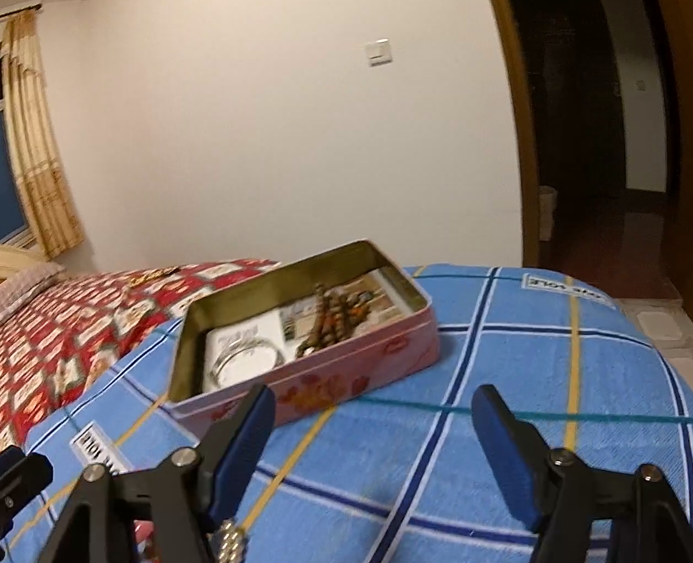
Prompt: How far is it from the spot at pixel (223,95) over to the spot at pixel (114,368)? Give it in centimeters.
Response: I'd say 142.9 cm.

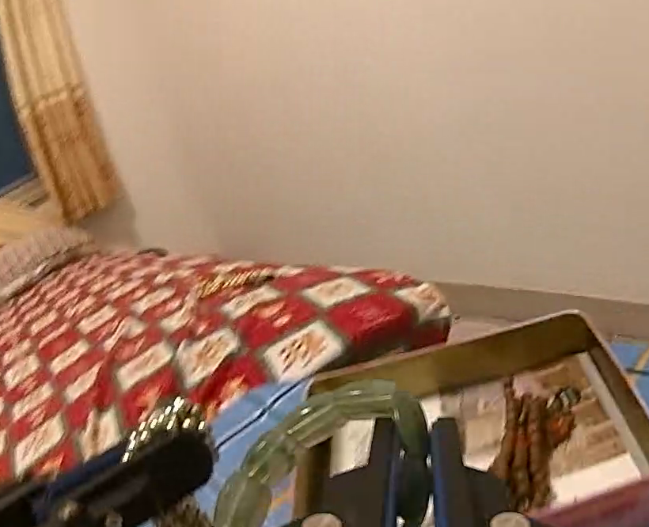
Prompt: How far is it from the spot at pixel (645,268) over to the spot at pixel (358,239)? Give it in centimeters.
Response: I'd say 101.4 cm.

